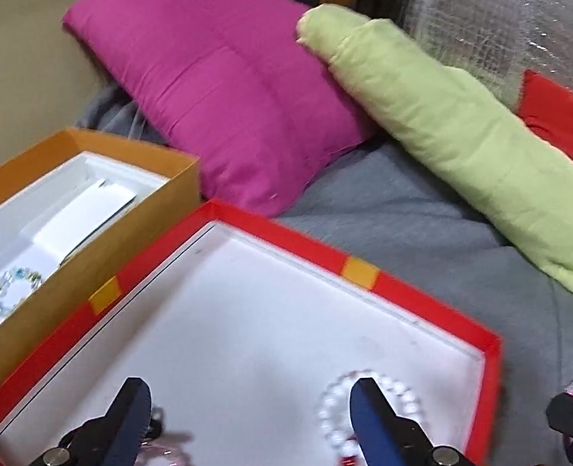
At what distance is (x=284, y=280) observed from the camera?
0.927 ft

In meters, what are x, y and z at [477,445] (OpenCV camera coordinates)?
(0.120, 0.120, 0.173)

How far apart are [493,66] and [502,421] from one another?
90.4 centimetres

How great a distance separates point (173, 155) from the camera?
1.049ft

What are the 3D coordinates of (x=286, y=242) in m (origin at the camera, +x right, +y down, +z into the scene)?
(0.000, 0.008, 0.294)

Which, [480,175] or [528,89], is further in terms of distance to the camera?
[528,89]

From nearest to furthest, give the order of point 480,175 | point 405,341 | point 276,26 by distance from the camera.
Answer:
1. point 405,341
2. point 480,175
3. point 276,26

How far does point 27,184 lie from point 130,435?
35.3cm

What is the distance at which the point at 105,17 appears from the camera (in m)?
0.35

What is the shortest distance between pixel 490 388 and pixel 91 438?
9.30 inches

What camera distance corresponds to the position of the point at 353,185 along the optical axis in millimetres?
418

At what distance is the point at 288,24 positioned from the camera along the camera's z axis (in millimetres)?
417

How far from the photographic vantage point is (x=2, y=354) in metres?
0.16

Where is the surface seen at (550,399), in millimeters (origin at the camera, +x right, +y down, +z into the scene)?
(237, 131, 236)

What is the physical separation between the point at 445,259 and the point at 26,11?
0.62 metres

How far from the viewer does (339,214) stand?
34.6cm

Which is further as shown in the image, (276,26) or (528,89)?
(528,89)

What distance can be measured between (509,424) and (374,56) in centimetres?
37.1

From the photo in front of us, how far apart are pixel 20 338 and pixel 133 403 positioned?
145 millimetres

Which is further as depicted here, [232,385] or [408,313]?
[408,313]

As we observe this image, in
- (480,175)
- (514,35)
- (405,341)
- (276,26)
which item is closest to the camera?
(405,341)

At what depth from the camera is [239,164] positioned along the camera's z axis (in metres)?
0.34

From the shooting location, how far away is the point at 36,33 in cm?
35.6
